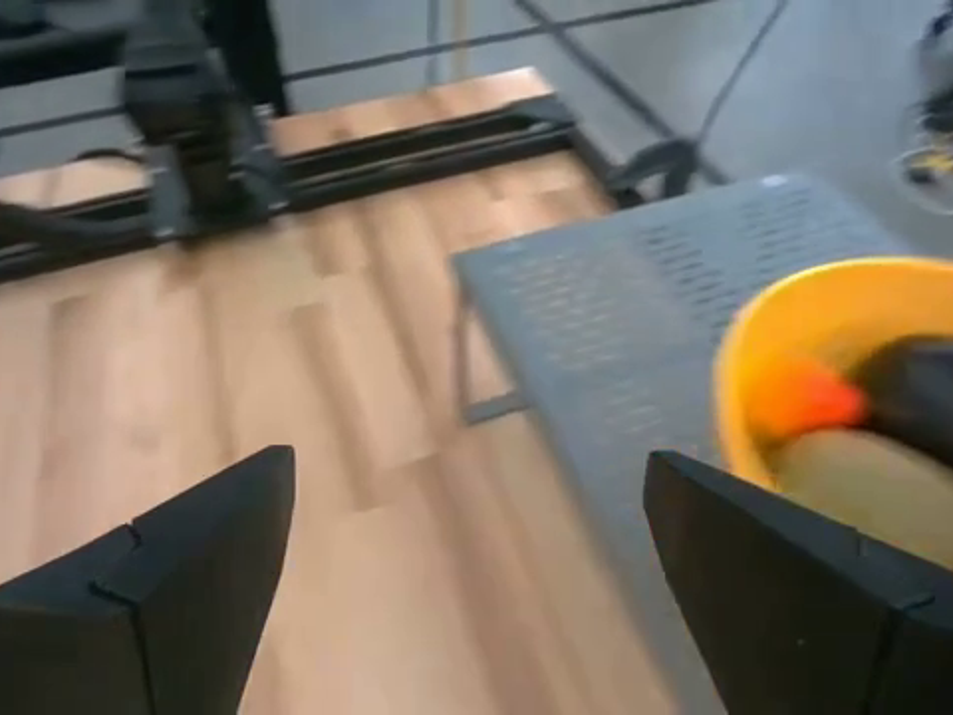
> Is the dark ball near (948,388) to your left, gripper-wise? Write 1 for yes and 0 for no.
0
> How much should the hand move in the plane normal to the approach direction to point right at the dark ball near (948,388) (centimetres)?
Move 16.3 centimetres right and 2.6 centimetres down.
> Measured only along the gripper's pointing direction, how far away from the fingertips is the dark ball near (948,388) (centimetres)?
The dark ball near (948,388): 9.8 centimetres.
